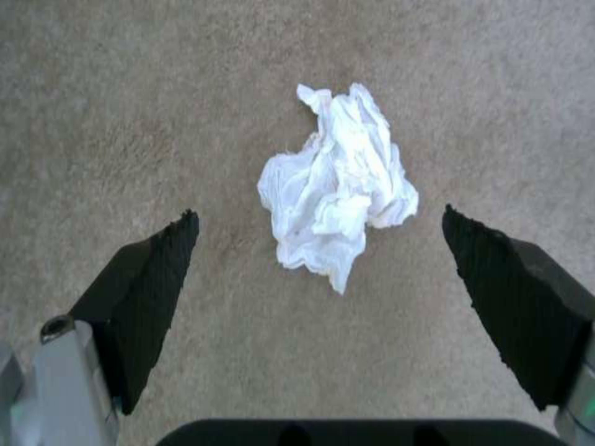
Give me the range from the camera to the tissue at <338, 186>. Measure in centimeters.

Approx. 19.4 centimeters.

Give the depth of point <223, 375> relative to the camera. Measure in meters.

Approx. 0.220 meters.

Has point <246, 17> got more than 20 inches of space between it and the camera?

No.

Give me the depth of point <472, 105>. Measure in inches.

Approx. 8.3 inches.

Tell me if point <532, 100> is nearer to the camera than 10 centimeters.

No.

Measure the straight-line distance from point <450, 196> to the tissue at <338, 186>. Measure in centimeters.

Approx. 8.5 centimeters.

